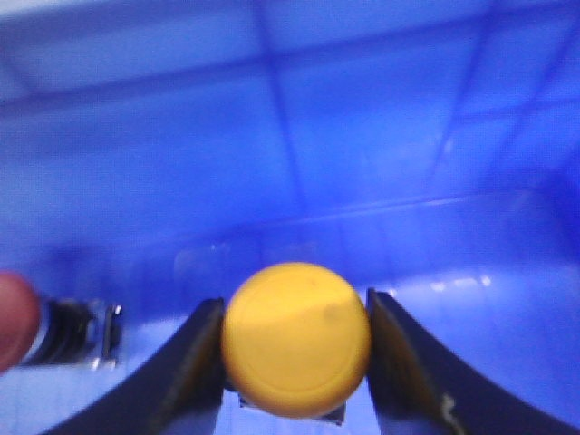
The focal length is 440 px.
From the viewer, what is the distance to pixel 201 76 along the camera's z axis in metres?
0.133

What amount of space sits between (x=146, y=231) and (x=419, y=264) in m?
0.139

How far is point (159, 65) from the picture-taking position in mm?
127

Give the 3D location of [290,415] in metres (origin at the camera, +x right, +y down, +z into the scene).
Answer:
(-0.001, 0.042, 0.090)

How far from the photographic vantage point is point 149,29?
116 millimetres

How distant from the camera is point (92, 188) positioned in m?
0.183

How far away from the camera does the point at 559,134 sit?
0.184 meters

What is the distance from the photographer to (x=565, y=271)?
0.694 feet

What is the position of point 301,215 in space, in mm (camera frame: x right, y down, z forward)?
(4, 4, 230)

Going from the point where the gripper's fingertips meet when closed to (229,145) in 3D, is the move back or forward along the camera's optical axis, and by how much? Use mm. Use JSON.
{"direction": "forward", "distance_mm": 49}

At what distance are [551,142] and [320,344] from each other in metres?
0.153

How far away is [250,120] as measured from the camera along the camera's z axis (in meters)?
0.155

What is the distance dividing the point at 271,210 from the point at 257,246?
0.025 metres

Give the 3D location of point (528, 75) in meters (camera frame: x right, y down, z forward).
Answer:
(0.079, -0.044, 0.150)

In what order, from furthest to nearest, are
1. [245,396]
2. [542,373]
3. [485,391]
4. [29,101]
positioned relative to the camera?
1. [542,373]
2. [29,101]
3. [245,396]
4. [485,391]

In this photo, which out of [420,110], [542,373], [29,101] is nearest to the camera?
[29,101]

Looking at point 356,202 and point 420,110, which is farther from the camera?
point 356,202

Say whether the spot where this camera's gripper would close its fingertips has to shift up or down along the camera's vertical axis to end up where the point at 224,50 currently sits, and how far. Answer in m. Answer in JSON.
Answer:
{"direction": "up", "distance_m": 0.076}

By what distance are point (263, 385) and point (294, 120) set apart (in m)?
0.095

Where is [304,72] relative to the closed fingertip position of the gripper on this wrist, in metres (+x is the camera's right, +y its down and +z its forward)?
(0.003, -0.074, 0.019)

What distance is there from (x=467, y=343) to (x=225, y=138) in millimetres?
144

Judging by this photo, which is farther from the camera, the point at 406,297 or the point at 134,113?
the point at 406,297

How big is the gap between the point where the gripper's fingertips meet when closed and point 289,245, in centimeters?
11.7

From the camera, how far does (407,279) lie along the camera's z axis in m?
0.221

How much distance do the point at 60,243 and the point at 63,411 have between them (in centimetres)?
8.2

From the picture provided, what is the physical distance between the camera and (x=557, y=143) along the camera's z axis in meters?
0.189

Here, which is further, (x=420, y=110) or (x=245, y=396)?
(x=420, y=110)
